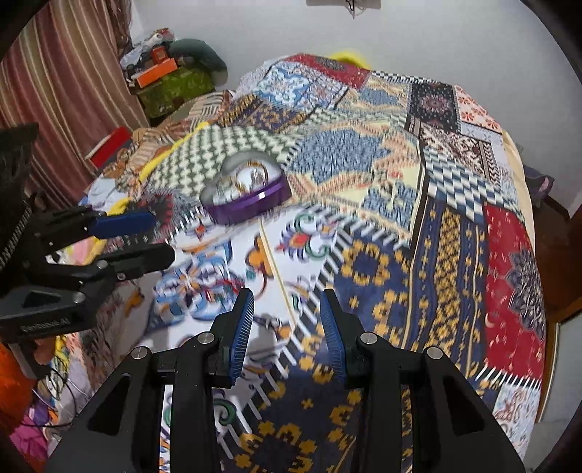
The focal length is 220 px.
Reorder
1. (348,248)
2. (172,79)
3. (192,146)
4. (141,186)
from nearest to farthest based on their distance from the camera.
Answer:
(348,248) → (192,146) → (141,186) → (172,79)

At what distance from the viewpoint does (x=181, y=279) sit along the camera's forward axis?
17.9cm

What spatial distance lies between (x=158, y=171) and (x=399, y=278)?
15.92 inches

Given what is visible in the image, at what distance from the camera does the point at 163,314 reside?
0.504 ft

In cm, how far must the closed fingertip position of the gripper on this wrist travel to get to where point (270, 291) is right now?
3.2

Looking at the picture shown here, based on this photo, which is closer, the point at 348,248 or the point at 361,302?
the point at 361,302

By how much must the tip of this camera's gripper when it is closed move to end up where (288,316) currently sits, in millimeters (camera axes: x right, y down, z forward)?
(2, 14, 16)

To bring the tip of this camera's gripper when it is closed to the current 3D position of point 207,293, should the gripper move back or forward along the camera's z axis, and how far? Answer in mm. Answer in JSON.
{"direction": "forward", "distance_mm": 36}

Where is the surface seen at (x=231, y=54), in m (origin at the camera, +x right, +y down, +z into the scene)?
(-0.372, -1.331, 1.167)

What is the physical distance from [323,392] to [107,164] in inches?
51.49

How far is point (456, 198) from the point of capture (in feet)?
0.647

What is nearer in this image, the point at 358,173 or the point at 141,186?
the point at 358,173

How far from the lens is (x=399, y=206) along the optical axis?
19.0 cm

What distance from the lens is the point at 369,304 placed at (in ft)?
0.456

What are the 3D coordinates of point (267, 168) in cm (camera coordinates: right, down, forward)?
(-1.8, -8.5, 25.7)

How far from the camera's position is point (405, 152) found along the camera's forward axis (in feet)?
0.747

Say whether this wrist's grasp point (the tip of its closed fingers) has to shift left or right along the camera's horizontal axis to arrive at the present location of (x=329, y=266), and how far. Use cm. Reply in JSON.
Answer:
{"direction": "right", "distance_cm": 3.2}

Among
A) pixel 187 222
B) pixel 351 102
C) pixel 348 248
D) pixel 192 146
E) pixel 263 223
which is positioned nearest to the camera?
pixel 348 248

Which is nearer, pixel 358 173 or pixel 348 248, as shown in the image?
pixel 348 248

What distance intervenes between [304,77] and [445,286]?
1.853ft

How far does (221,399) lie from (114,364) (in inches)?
4.10

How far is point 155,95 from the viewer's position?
1.163 metres

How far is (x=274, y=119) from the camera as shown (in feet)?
1.375

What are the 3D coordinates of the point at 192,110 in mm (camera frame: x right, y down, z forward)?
(-454, -646, 916)

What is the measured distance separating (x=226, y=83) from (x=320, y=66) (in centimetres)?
128.1

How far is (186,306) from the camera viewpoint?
158mm

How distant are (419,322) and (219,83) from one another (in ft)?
6.389
